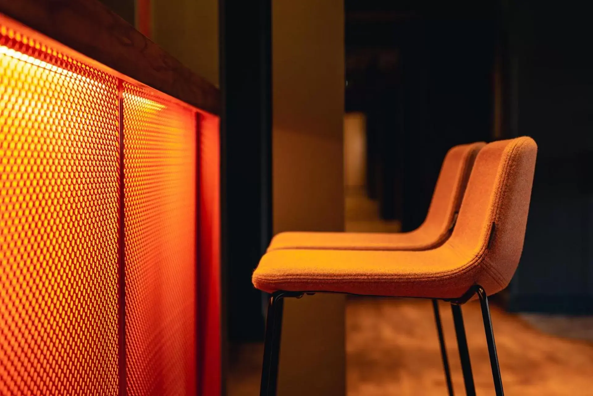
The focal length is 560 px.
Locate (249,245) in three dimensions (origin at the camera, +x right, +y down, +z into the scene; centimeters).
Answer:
(-25, 25, 296)

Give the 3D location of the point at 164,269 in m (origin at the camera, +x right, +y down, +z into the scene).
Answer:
(-0.28, 0.15, 1.20)

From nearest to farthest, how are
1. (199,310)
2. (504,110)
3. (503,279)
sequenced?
(503,279)
(199,310)
(504,110)

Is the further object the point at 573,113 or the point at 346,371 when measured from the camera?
the point at 573,113

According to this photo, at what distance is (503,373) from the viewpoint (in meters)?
2.28

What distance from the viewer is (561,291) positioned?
3.38 metres

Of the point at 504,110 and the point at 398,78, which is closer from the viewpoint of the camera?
the point at 504,110

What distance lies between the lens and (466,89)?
465cm

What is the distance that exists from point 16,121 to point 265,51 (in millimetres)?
2590

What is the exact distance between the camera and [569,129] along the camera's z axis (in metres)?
3.37

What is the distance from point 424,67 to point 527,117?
5.44 ft

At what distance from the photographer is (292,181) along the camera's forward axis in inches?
78.0

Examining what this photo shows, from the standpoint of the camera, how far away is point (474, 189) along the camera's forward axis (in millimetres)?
1306

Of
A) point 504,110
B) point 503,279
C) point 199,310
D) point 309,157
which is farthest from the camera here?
point 504,110

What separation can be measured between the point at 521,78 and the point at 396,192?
5.00m

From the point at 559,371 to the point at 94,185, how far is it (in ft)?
7.03

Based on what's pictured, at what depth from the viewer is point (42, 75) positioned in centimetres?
70

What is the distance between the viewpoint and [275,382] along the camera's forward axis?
1046mm

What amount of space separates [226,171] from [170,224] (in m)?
1.74

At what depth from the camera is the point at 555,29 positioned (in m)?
3.40

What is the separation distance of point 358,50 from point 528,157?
771cm

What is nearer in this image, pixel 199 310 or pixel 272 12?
pixel 199 310

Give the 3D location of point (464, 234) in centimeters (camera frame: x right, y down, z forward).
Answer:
(38, 8, 127)
